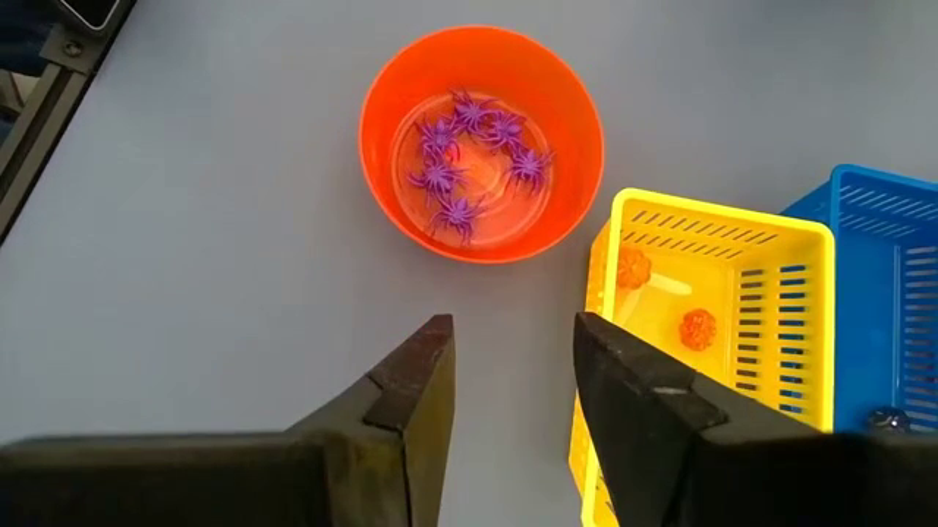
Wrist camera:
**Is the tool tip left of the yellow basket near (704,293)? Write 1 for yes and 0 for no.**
1

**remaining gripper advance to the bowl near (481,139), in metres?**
Something like 0.177 m.

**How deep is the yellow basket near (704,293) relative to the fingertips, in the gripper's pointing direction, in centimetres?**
15.4 cm in the pointing direction.

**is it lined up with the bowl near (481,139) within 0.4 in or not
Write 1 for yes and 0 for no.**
0

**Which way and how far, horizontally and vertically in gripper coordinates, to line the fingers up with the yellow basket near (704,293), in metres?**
Move the gripper 0.126 m to the right and 0.056 m down.

